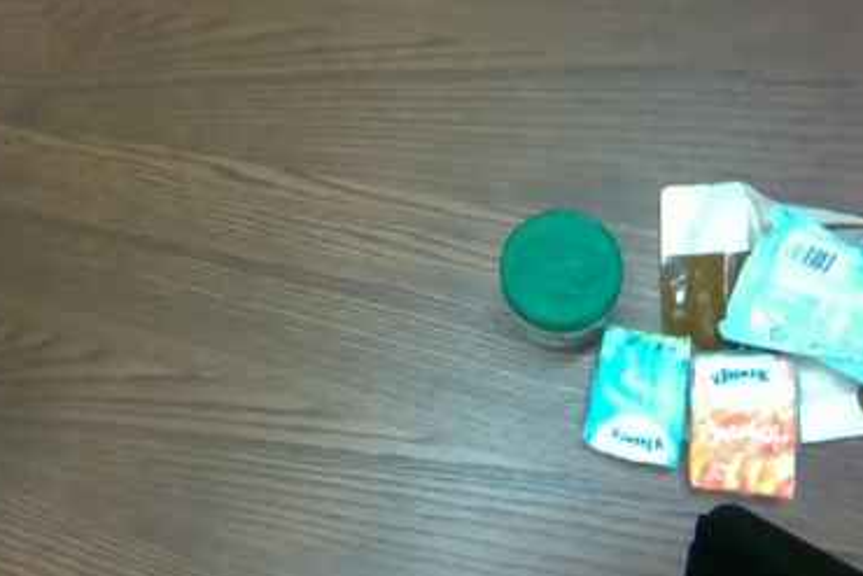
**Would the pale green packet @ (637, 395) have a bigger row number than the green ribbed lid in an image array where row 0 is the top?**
Yes.

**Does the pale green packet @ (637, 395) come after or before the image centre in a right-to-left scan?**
Before.

